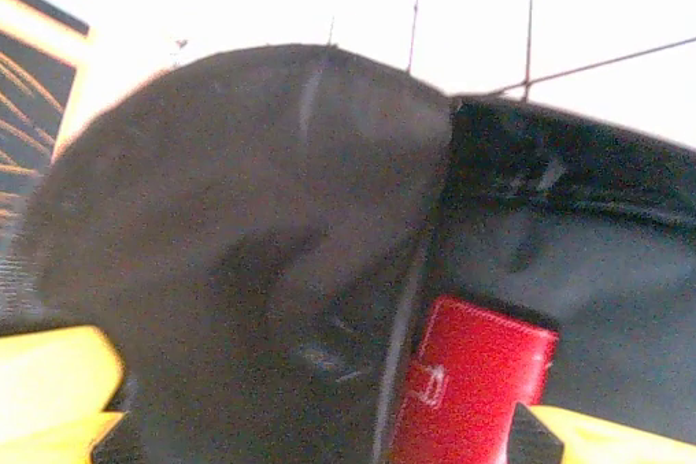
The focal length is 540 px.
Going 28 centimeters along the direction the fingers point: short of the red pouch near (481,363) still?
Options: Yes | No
No
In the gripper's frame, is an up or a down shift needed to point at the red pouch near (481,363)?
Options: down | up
down
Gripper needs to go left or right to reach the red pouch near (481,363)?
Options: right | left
right
